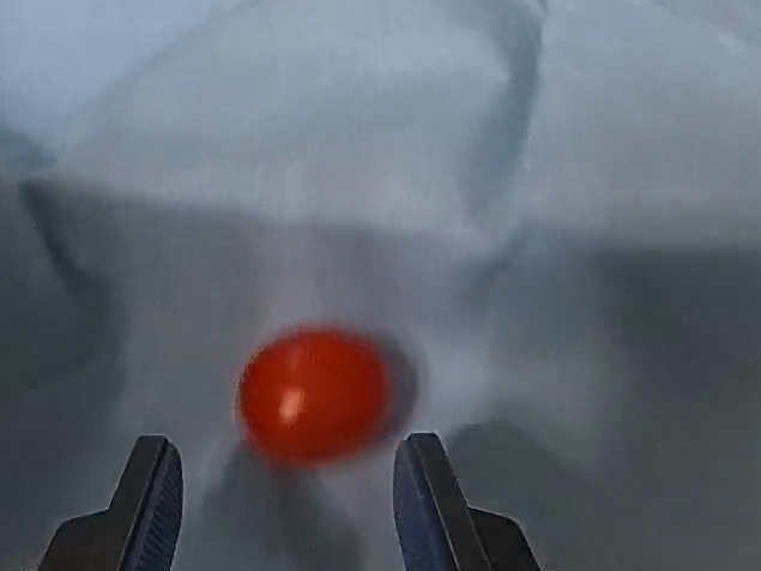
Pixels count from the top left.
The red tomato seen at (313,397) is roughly 0.028 m across.
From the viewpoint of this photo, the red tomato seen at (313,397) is 0.129 m away.
